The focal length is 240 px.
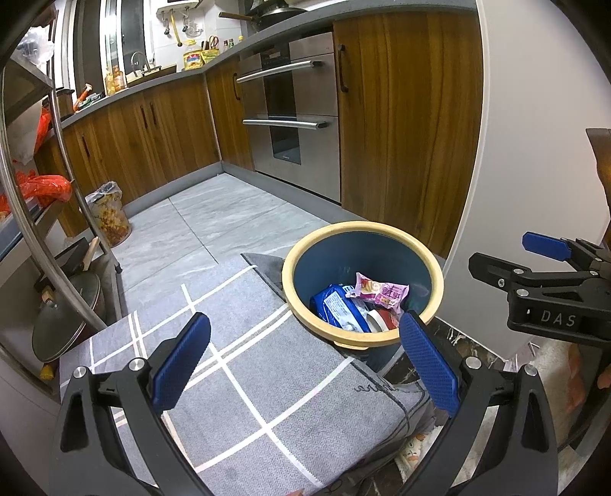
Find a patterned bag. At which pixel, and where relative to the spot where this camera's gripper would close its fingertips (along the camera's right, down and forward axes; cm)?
(109,214), offset (-98.7, -21.7, 75.3)

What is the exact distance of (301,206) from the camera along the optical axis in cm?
102.9

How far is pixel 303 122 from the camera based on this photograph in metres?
0.69

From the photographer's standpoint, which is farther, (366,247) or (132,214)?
(132,214)

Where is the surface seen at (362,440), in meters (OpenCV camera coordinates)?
(0.065, 0.207, 0.186)

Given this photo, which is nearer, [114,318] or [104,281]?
[114,318]

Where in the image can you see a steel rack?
(42, 214)

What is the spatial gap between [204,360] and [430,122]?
2.115 feet

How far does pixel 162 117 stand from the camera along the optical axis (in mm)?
1060

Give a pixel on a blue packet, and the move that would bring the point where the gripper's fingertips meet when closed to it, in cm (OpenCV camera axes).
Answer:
(338,307), offset (7.1, 8.2, 33.0)

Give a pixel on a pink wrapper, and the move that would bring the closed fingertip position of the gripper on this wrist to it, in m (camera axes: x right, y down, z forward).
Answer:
(382,292), offset (0.152, 0.047, 0.299)

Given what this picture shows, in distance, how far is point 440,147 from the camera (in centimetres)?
44.5

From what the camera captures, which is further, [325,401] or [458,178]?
[458,178]

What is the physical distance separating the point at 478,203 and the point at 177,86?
1.57 m

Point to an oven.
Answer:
(298,126)

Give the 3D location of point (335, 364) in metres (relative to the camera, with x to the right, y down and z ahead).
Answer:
(0.039, 0.141, 0.263)

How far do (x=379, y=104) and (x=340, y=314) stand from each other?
52.8cm

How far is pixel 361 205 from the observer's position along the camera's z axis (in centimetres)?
74.8

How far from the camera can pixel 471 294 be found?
44.1 centimetres

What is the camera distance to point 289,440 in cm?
19.3

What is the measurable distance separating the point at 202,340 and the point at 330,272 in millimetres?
398

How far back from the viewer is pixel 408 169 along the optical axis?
1.795 ft
